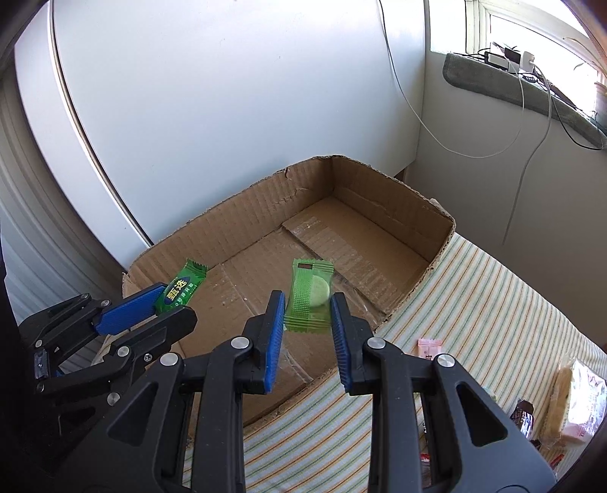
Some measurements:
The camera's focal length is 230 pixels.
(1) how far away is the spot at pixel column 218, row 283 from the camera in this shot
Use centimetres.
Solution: Around 21.9 centimetres.
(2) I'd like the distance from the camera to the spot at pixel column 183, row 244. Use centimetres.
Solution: Around 20.3 centimetres.
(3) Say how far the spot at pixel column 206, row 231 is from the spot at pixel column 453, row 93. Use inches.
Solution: Around 22.0 inches.
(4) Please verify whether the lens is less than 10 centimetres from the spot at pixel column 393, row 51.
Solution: Nope.
